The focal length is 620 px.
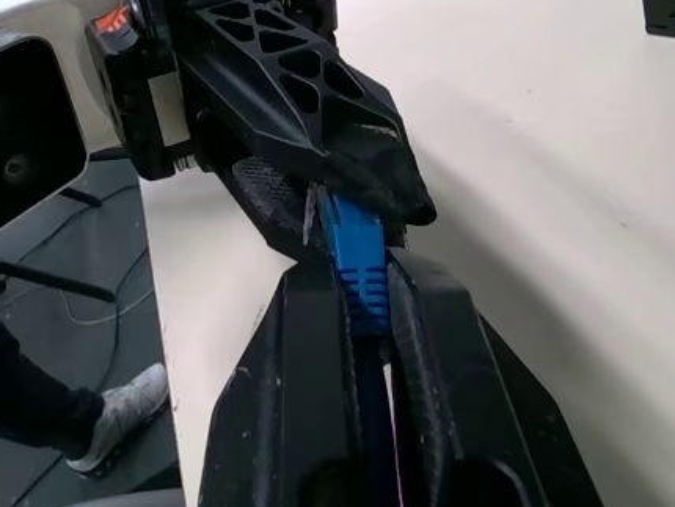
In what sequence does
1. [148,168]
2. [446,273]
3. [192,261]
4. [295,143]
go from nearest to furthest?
[446,273] < [295,143] < [148,168] < [192,261]

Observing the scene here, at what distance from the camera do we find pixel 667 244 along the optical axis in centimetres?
19.2

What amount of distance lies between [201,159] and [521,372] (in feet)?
0.401

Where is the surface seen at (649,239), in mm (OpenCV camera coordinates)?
(95, -5, 195)

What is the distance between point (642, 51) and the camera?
9.70 inches

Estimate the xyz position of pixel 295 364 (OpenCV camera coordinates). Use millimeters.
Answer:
(-5, 12, 68)

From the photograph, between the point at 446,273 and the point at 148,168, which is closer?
the point at 446,273

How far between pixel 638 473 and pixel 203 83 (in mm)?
138

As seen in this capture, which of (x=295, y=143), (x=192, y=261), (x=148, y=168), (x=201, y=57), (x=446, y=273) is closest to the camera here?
(x=446, y=273)

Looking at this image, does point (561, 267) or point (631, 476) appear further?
point (561, 267)

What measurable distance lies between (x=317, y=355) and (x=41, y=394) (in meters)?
1.153

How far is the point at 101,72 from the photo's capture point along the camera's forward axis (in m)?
0.165

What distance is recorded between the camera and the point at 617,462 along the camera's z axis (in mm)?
161

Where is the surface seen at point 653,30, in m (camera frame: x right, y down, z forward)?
(0.125, -0.089, 0.247)

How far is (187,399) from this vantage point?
23.8cm

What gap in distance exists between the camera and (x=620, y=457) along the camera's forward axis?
162mm

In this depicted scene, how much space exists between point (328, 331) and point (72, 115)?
0.388 feet

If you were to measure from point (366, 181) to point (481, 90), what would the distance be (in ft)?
0.615

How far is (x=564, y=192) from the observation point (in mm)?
219

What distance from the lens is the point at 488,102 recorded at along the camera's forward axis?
261mm

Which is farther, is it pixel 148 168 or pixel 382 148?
pixel 148 168

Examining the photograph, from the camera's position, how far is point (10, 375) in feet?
3.286
